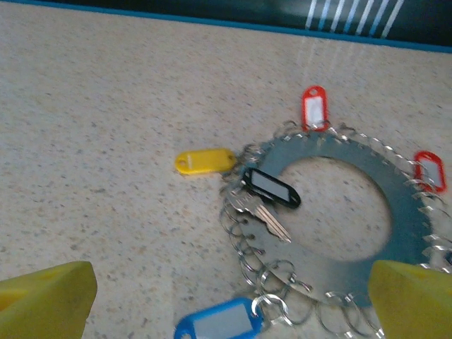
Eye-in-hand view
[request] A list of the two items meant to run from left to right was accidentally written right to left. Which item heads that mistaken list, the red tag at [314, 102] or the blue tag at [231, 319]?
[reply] the red tag
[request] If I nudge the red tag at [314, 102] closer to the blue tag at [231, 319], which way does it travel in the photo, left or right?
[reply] left
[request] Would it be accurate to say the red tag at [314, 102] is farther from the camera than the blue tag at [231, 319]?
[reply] yes
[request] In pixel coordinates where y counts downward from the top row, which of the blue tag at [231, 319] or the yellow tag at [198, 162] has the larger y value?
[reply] the blue tag
